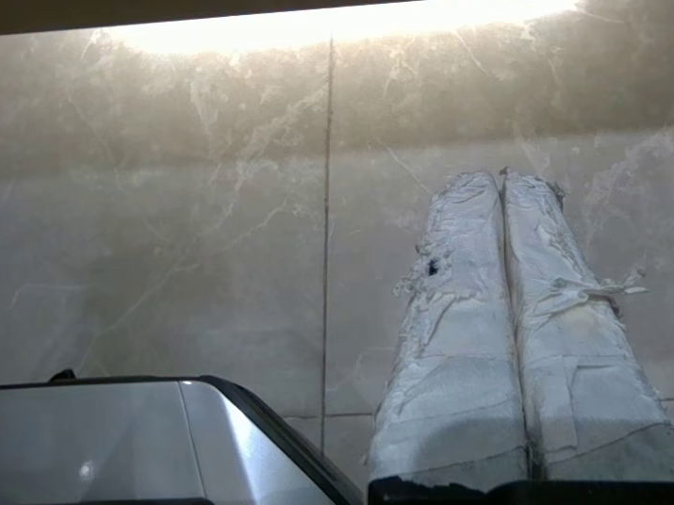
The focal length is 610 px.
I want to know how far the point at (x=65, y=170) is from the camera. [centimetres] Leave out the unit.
88.8
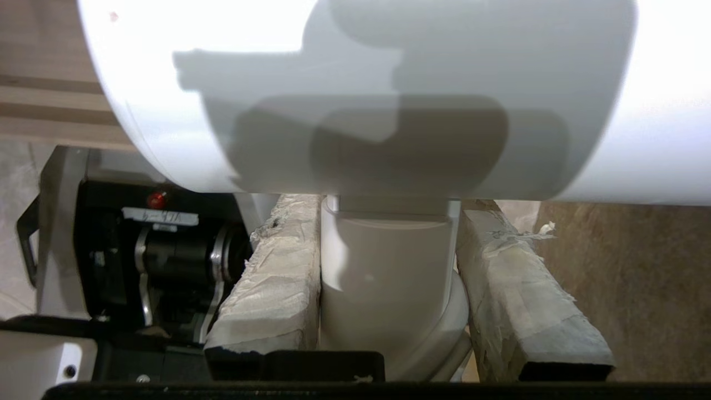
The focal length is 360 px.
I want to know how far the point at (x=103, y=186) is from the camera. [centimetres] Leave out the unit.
57.2
